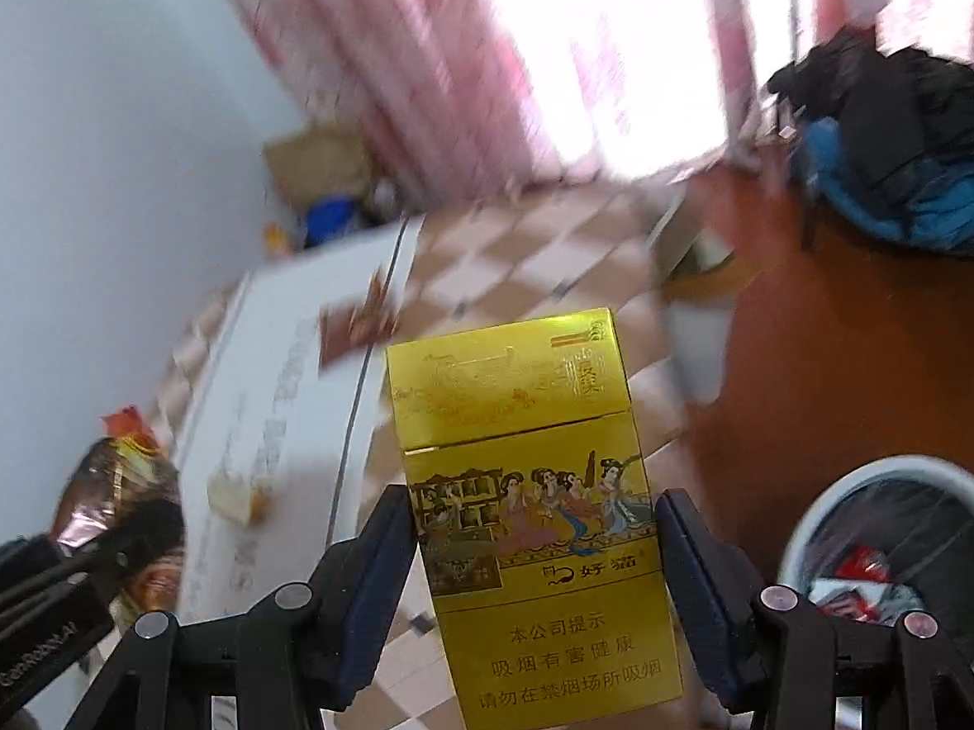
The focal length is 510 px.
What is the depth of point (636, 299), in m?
0.35
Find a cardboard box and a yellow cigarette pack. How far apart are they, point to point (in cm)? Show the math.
Cardboard box: pixel (316, 158), depth ≈ 104.7 cm
Yellow cigarette pack: pixel (539, 509), depth ≈ 11.4 cm
Offset in the image plane ≈ 72.6 cm
Depth offset = 104.7 - 11.4 = 93.3 cm
Straight-line distance = sqrt(offset in the image plane^2 + depth offset^2) = sqrt(72.6^2 + 93.3^2) = 118.2 cm
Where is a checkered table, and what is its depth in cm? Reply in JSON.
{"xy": [506, 236], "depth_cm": 42.9}
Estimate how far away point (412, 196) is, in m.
1.02
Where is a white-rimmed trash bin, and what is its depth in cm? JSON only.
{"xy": [903, 558], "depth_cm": 45.1}
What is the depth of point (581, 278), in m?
0.38
